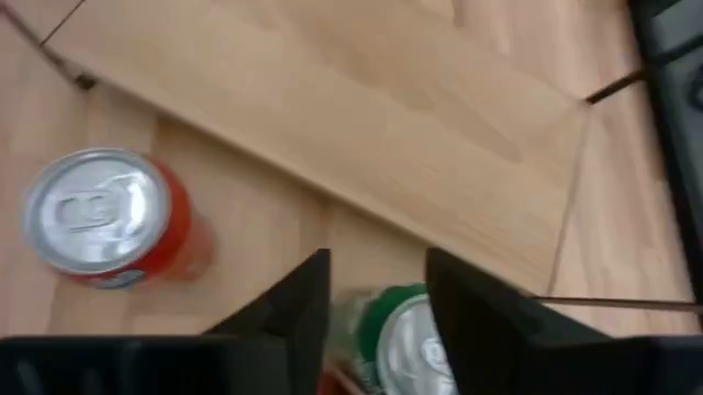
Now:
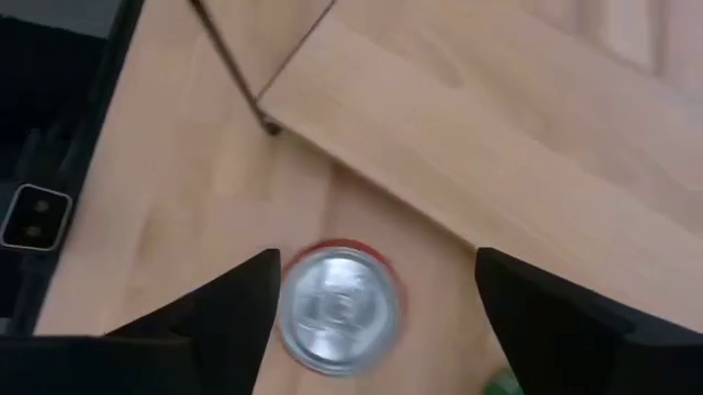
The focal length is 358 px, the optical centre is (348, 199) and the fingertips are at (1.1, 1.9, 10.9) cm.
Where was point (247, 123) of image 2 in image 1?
[53, 81]
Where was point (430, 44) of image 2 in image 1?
out of view
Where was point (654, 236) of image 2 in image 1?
[457, 156]
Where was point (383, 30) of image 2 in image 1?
out of view
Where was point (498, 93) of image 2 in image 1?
[312, 37]
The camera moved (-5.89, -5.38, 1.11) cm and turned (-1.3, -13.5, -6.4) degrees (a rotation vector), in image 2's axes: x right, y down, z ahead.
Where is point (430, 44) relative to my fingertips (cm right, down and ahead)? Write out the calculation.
Same point in image 1: out of view, so can't triangulate
Depth: about 27.3 cm
Right of the camera = (x - centre x) * depth / focal length = (430 - 348) * 27.3 / 358 = 6.3 cm
Down from the camera = (y - centre y) * depth / focal length = (44 - 199) * 27.3 / 358 = -11.8 cm
Offset = (right, down, depth) - fingertips = (6.3, -11.8, 27.3) - (1.1, 1.9, 10.9) = (5.2, -13.7, 16.4) cm
Between the fingers? no
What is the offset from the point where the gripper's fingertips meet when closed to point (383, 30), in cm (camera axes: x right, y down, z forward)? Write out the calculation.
Same point in image 1: out of view, so can't triangulate
Depth: about 27.2 cm
Right of the camera = (x - centre x) * depth / focal length = (383 - 348) * 27.2 / 358 = 2.7 cm
Down from the camera = (y - centre y) * depth / focal length = (30 - 199) * 27.2 / 358 = -12.8 cm
Offset = (right, down, depth) - fingertips = (2.7, -12.8, 27.2) - (1.1, 1.9, 10.9) = (1.6, -14.7, 16.3) cm
Between the fingers? no
